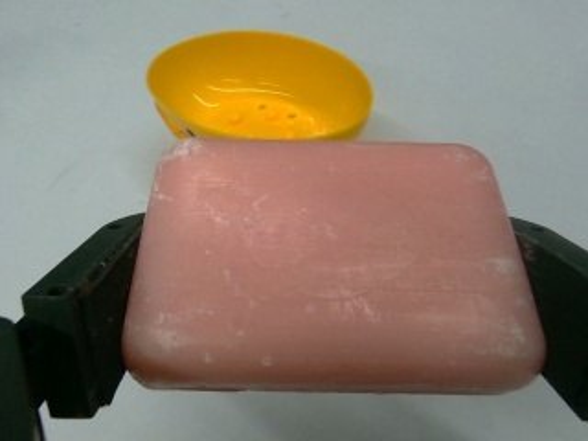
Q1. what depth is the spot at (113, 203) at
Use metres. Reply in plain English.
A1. That's 0.240 m.

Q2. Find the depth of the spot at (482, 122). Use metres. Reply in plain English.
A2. I'd say 0.235 m.

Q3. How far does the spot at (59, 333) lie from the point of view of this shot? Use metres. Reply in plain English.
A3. About 0.062 m from the camera.

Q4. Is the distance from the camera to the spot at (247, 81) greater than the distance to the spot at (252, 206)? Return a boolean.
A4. True

